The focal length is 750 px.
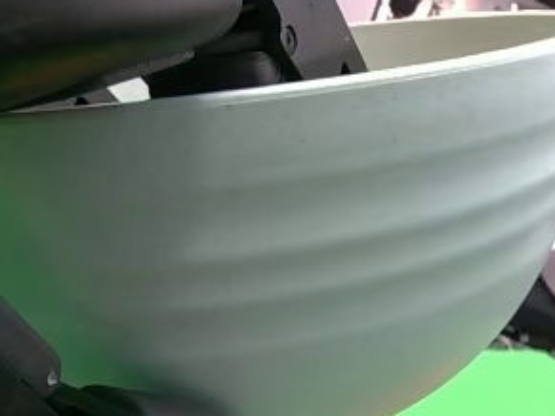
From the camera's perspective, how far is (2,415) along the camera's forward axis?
0.081m

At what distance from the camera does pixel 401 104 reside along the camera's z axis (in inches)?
3.45

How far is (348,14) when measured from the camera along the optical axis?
1408mm

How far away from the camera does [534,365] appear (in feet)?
2.680

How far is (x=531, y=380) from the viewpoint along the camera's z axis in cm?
76.5

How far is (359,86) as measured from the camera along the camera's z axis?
0.085 meters

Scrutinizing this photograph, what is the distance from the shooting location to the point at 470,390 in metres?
0.687

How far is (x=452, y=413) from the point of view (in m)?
0.628
